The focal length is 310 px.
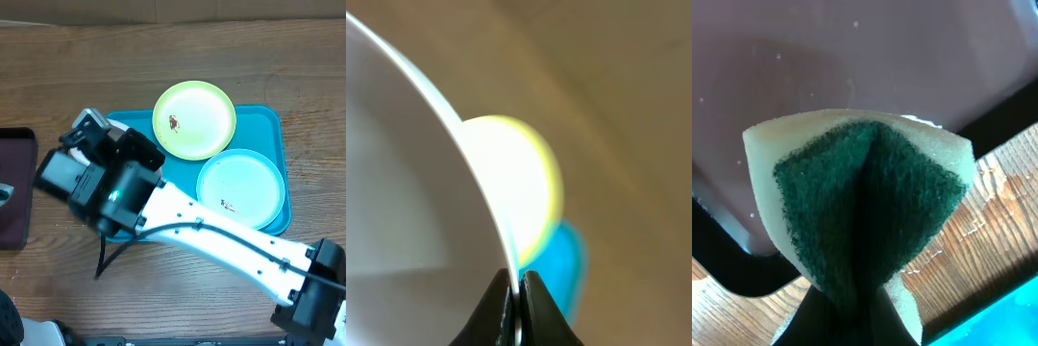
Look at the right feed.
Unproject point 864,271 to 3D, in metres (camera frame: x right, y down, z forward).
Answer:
(0.000, 0.023, 0.073)

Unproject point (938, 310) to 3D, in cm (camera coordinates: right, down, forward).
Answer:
(6.3, 11.9, 27.3)

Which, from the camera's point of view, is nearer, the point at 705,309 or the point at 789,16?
the point at 789,16

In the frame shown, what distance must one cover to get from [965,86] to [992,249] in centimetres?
13.5

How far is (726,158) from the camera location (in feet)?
0.664

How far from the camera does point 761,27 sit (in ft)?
0.598

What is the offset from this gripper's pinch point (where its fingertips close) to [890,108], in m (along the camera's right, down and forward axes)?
(0.023, -0.076, 0.114)

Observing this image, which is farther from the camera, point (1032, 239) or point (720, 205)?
point (1032, 239)

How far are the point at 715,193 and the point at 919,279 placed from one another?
0.172 meters

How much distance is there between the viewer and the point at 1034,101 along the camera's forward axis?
0.658 ft

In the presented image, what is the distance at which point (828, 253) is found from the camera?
0.225 ft

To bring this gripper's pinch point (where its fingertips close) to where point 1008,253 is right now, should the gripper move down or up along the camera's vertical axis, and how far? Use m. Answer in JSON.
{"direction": "down", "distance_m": 0.032}

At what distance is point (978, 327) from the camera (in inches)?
10.88

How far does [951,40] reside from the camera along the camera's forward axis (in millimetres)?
201

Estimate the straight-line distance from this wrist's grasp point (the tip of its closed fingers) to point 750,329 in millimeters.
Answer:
206

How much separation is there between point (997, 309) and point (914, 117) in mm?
183

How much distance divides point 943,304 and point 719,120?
0.231m

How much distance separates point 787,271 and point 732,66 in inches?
5.36

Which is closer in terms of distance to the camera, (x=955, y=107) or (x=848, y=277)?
(x=848, y=277)

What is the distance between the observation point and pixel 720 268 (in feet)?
0.639

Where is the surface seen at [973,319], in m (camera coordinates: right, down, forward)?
(0.092, 0.125, 0.271)

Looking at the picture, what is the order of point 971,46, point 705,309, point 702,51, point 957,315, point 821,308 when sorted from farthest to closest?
1. point 957,315
2. point 705,309
3. point 971,46
4. point 702,51
5. point 821,308

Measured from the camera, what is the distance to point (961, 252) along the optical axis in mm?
257

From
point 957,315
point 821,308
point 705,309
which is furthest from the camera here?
point 957,315

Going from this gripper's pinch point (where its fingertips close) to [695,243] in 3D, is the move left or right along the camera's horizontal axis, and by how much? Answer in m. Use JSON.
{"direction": "left", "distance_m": 0.099}

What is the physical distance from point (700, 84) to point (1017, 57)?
0.203 metres

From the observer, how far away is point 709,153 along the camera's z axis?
200 millimetres
